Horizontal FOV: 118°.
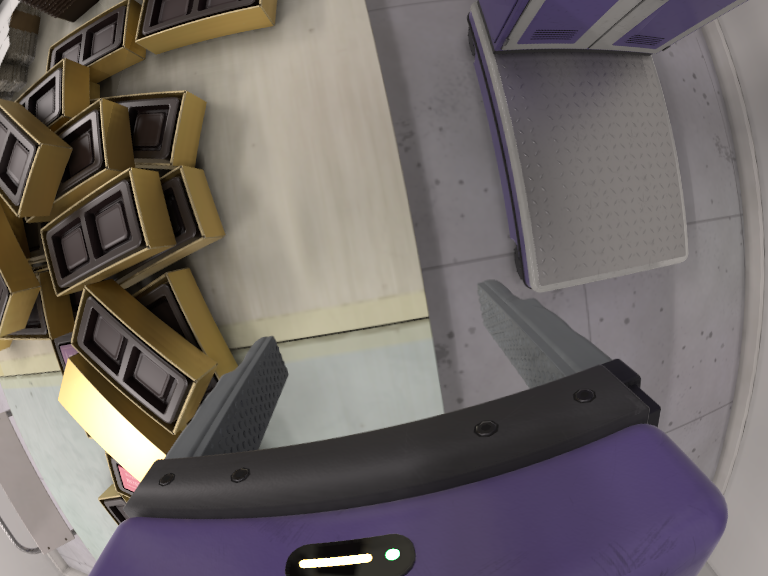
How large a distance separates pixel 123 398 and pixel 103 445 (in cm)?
5.7

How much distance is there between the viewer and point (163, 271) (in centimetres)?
28.2

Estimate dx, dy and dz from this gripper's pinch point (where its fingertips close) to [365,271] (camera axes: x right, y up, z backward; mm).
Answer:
(-11, 34, -90)

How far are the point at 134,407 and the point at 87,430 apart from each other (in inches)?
2.56

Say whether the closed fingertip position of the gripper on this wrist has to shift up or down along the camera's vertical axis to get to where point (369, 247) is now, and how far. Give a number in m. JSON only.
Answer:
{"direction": "up", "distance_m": 0.052}

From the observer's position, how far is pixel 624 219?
78.7 cm

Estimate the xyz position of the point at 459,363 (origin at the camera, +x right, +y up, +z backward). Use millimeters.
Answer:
(223, -223, -1067)

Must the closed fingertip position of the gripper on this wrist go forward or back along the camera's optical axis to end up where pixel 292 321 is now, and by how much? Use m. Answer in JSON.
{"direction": "forward", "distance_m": 0.099}

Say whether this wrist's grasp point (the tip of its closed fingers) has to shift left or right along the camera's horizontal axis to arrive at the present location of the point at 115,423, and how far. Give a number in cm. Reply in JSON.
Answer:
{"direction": "left", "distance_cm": 21.9}

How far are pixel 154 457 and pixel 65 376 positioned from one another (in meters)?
0.109

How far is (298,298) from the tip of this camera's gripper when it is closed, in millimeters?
116

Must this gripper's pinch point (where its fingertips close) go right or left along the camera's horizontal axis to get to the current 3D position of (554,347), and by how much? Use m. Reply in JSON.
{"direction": "right", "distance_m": 0.053}

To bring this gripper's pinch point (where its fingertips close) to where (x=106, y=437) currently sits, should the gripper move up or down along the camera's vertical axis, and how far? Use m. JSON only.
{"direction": "down", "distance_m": 0.108}

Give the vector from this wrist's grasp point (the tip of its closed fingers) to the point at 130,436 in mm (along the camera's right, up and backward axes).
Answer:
(-205, -100, -53)

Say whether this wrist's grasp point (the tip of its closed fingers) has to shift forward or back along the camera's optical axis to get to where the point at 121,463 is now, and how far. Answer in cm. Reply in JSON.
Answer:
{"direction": "forward", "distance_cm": 6.0}

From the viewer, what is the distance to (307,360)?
0.289 meters

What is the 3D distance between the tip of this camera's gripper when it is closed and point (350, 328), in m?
0.101

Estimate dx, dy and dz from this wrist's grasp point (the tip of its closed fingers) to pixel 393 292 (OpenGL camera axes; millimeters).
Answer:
(10, 19, -92)

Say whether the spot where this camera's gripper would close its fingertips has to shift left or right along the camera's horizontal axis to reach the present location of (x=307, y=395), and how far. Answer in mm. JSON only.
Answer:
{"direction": "left", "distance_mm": 61}

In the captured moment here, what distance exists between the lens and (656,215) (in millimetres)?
779
